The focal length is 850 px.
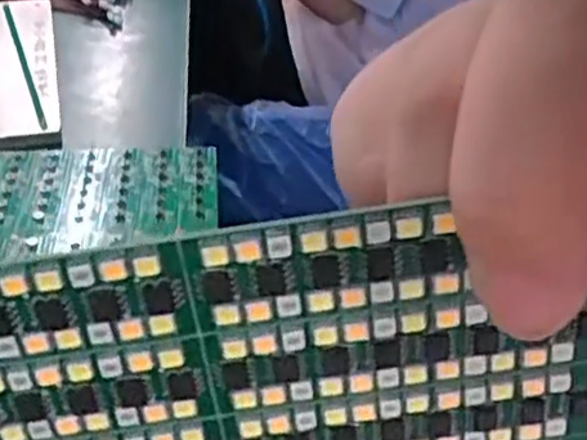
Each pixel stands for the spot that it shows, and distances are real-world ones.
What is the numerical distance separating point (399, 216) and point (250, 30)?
0.900 metres

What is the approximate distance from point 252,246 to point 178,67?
0.549m

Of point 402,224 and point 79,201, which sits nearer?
point 402,224

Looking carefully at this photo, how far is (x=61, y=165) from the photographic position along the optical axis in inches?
19.99

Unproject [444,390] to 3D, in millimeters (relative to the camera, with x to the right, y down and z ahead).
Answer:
(24, 27, 137)

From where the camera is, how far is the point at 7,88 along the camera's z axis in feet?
1.898

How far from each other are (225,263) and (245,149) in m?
0.779

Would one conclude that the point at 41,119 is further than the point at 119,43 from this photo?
No

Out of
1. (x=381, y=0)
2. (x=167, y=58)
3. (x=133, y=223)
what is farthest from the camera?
(x=381, y=0)

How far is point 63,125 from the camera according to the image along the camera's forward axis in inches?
22.02

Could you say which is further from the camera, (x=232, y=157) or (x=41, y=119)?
(x=232, y=157)

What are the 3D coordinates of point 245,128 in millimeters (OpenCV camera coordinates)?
(-50, -95, 877)

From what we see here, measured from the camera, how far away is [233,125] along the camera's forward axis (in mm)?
879

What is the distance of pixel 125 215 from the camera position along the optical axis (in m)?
0.475

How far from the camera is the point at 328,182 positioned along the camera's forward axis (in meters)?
0.903

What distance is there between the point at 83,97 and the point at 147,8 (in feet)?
0.552

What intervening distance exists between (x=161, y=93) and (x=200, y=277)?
1.631 ft

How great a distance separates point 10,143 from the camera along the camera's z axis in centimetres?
52.5

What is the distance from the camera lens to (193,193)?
0.493m

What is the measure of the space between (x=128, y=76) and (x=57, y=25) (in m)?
0.095

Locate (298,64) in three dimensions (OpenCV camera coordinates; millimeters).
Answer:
(5, -178, 973)

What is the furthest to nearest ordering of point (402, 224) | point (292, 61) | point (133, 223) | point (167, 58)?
point (292, 61) > point (167, 58) > point (133, 223) > point (402, 224)

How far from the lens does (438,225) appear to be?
117mm
